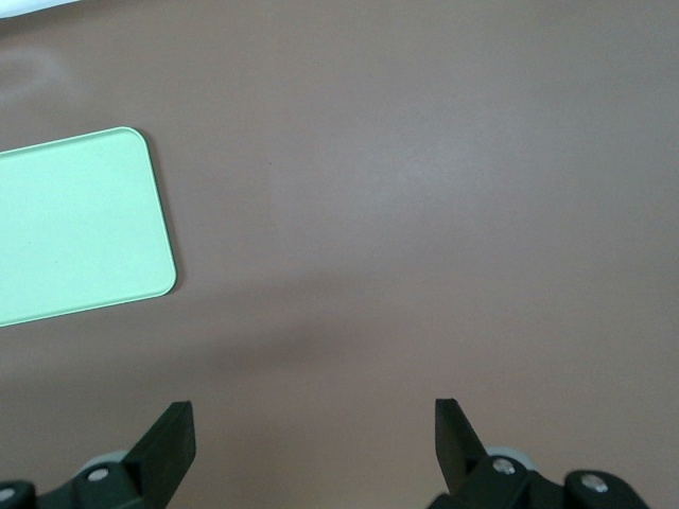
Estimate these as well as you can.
est. distance the surface at 126,208 to the surface at 319,390 - 17 in
spatial distance the surface at 448,356 to the tray @ 74,228 - 25 in
the tray @ 74,228 distance from lens - 25 in
the surface at 376,147 depth from viewpoint - 24 in
